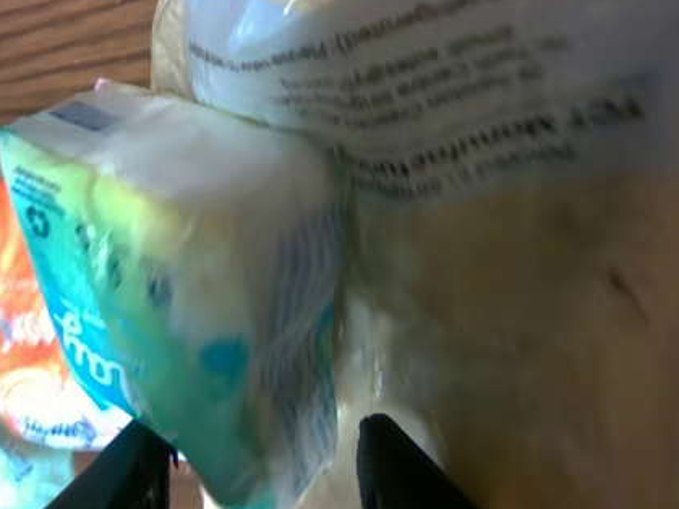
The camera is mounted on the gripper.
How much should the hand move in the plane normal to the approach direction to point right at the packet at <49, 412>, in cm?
left by 5.9 centimetres, then down by 2.4 centimetres
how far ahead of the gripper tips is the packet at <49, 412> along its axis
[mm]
approximately 33 millimetres
